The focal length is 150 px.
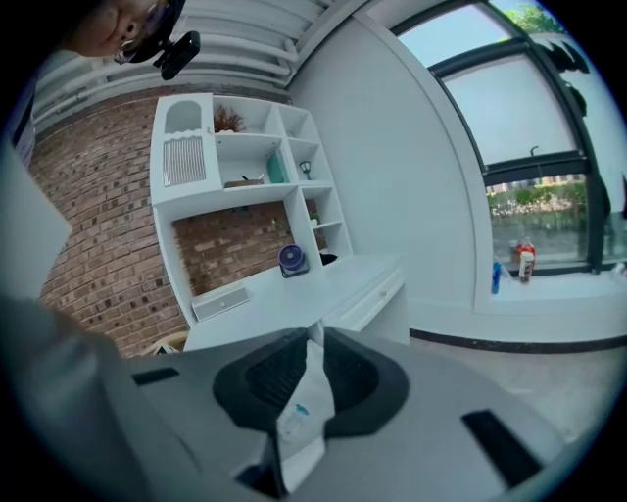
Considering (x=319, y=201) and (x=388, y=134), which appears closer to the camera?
(x=388, y=134)

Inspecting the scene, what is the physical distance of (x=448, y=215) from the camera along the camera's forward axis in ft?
1.973

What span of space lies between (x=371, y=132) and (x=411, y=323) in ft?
4.161

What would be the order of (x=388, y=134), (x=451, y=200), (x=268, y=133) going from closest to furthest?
(x=451, y=200) → (x=388, y=134) → (x=268, y=133)

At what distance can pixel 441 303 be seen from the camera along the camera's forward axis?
2.348ft

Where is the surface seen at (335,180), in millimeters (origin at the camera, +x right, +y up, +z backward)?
(136, 494, -993)

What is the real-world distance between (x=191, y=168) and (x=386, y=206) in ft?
3.289

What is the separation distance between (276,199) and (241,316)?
2.367 feet

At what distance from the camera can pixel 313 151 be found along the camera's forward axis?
3.107 feet

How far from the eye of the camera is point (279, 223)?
1034 millimetres

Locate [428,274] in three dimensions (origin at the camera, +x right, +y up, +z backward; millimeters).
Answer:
(657, -139, -743)

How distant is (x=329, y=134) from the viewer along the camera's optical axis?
90.5 centimetres

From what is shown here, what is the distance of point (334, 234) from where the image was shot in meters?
1.034

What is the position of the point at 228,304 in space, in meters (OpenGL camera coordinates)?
(-0.379, -0.234, -0.566)

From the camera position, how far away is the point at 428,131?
530 millimetres

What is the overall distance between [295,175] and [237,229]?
47.7 centimetres

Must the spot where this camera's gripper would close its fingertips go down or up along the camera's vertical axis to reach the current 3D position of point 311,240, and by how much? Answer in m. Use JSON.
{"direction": "up", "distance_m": 0.107}

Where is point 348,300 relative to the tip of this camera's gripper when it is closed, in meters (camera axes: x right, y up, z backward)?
(0.108, -0.107, -0.345)

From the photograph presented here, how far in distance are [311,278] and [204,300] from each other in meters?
0.502

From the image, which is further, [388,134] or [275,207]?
[275,207]

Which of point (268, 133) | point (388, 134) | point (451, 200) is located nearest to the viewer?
point (451, 200)

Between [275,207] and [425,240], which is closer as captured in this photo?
[425,240]

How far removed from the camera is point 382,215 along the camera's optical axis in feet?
2.776

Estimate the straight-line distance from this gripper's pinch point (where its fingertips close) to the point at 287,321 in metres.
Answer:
0.333

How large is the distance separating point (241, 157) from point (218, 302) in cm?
83.6

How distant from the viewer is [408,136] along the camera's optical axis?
60.7 cm

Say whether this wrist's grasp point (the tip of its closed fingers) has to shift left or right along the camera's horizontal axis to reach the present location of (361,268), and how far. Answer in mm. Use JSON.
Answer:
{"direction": "right", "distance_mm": 220}
